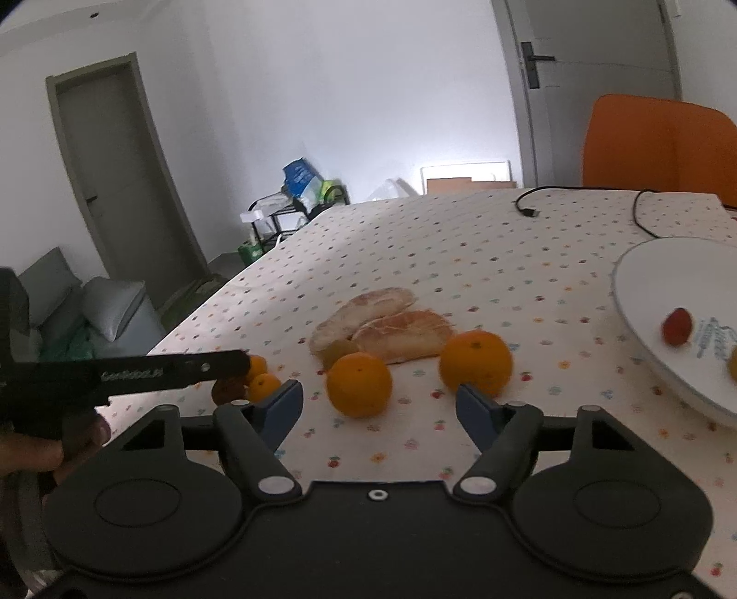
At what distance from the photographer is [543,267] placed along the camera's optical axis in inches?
11.42

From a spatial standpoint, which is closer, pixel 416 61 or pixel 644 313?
pixel 644 313

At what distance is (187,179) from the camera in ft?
7.517

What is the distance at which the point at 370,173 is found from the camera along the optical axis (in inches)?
72.40

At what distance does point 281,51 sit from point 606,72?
173.4 cm

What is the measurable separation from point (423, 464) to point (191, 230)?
2.760 m

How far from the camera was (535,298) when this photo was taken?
0.844 ft

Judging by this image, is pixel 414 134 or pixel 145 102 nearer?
pixel 414 134

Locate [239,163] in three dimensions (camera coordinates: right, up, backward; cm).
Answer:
(-96.6, 97.5, -211.4)

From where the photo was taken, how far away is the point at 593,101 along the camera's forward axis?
1136 millimetres

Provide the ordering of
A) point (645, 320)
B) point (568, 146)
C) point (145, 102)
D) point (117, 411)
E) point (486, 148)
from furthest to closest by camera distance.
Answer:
point (145, 102), point (486, 148), point (568, 146), point (117, 411), point (645, 320)

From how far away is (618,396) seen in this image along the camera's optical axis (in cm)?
16.0

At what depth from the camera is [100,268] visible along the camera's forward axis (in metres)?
1.760

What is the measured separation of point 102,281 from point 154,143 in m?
1.147

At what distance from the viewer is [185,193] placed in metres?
2.314

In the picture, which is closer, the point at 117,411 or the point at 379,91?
the point at 117,411

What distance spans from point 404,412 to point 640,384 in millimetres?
148

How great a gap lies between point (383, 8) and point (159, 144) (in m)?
1.850

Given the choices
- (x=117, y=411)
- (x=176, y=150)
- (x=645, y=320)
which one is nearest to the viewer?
(x=645, y=320)

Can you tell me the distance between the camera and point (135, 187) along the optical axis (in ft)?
6.452

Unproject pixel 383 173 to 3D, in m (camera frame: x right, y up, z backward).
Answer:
(0.028, 0.718, -1.807)

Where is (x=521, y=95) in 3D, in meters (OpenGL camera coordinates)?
(0.655, 0.960, -1.275)

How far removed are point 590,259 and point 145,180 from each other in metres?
2.753
